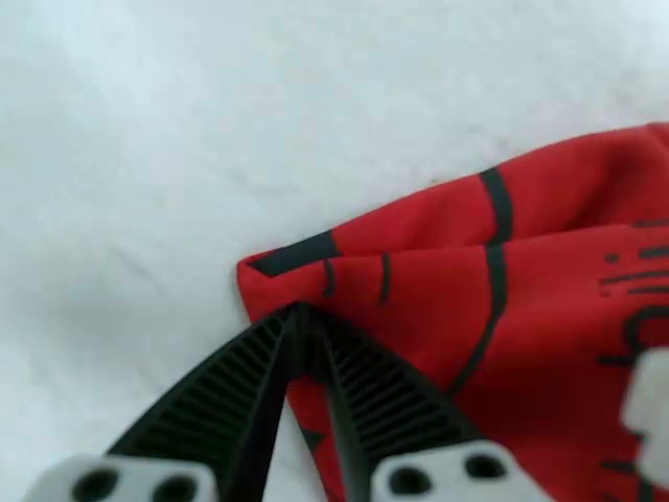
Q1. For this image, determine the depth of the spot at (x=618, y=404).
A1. about 11.5 centimeters

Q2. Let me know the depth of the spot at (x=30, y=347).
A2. about 12.9 centimeters

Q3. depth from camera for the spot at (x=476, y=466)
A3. about 7.9 centimeters

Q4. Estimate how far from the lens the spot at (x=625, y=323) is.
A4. about 10.6 centimeters

